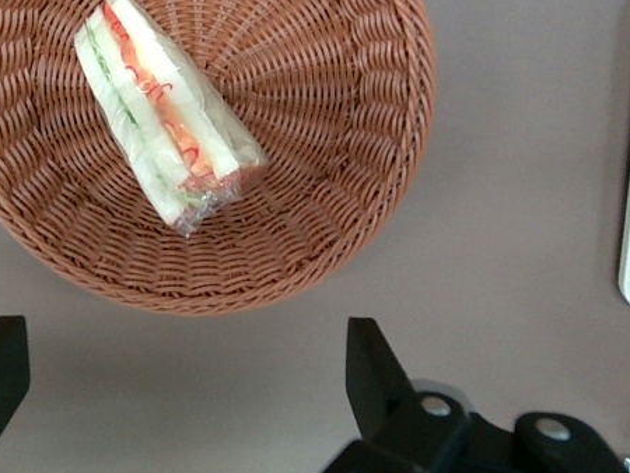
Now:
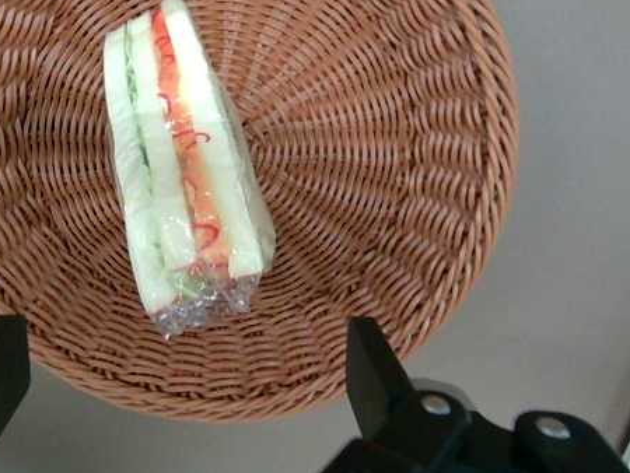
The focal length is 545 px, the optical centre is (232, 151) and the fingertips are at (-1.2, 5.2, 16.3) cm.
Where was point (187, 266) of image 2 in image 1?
[184, 182]
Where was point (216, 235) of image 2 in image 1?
[197, 153]
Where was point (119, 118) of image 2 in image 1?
[104, 96]
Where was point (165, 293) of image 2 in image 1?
[176, 207]
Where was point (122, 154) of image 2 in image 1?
[114, 122]
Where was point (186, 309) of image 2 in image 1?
[196, 214]
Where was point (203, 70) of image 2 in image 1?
[152, 37]
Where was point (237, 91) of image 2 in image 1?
[191, 42]
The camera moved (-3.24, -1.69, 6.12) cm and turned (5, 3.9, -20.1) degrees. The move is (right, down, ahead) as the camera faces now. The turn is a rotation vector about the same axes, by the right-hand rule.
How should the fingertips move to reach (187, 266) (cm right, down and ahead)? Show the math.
Match in image 1: (184, 182)
Lens distortion: small
With the camera's turn undone = (184, 182) rotated by (-5, -3.9, 20.1) degrees = (130, 204)
Shift in y = 204 - 266 = -62 px
Pixels from centre = 204 - 151 = 53 px
Depth = (focal length × move down - pixels from centre × move ahead) / shift = (545 × (-1.69) - 53 × 6.12) / (-62) = (-921.05 - 324.36) / (-62) = -1245.41 / (-62) = 20.1 cm
Right of the camera = (x - centre x) × depth / focal length = (187 - 232) × 20.1 / 545 = -1.7 cm
Down from the camera = (y - centre y) × depth / focal length = (266 - 151) × 20.1 / 545 = 4.2 cm
Offset = (right, down, depth) - fingertips = (-1.7, 4.2, 20.1) - (-1.2, 5.2, 16.3) = (-0.5, -1.0, 3.8) cm
If I closed now, would that point be between the fingertips? no
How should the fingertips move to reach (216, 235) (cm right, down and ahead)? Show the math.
Match in image 1: (197, 153)
Lens distortion: small
With the camera's turn undone = (197, 153) rotated by (-5, -3.9, 20.1) degrees = (153, 181)
Shift in x = 153 - 216 = -63 px
Pixels from centre = 153 - 232 = -79 px
Depth = (focal length × move right - pixels from centre × move ahead) / shift = (545 × (-3.24) - (-79) × 6.12) / (-63) = (-1765.8 - (-483.48)) / (-63) = -1282.32 / (-63) = 20.4 cm
Right of the camera = (x - centre x) × depth / focal length = (216 - 232) × 20.4 / 545 = -0.6 cm
Down from the camera = (y - centre y) × depth / focal length = (235 - 151) × 20.4 / 545 = 3.1 cm
Offset = (right, down, depth) - fingertips = (-0.6, 3.1, 20.4) - (-1.2, 5.2, 16.3) = (0.6, -2.1, 4.1) cm
If I closed now, would that point be between the fingertips? no
